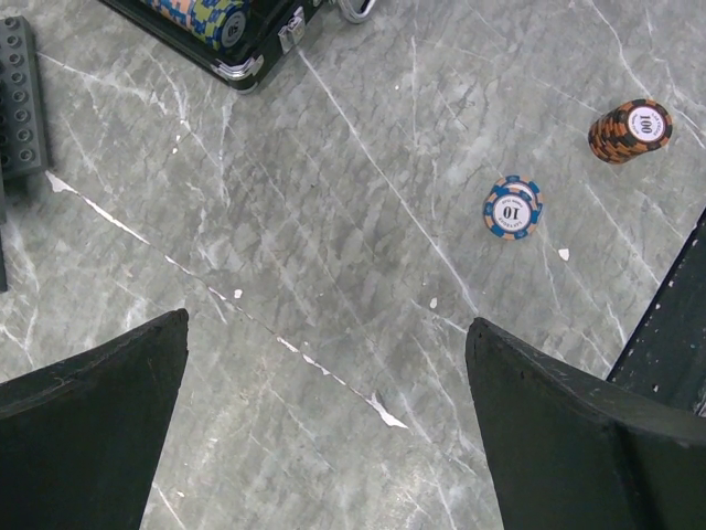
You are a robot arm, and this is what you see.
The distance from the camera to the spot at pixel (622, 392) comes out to 9.1 centimetres.
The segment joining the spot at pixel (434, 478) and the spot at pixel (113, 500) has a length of 27.2 centimetres.
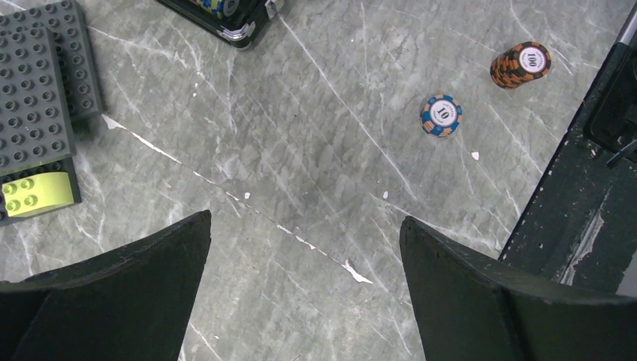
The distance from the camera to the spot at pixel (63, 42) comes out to 32.7 centimetres.
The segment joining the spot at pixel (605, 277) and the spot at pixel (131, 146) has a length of 50.8 centimetres.
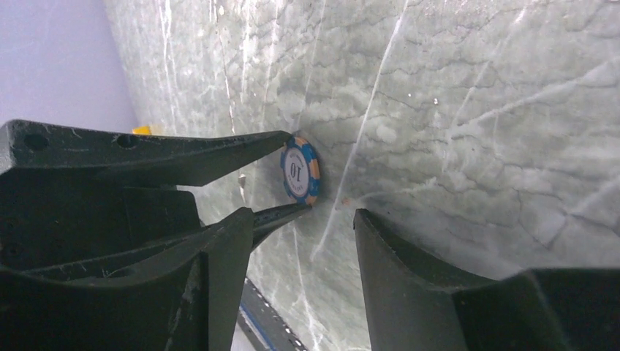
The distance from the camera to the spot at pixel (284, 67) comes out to 16.9 centimetres.
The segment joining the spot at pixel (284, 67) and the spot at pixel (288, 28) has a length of 2.0 centimetres.
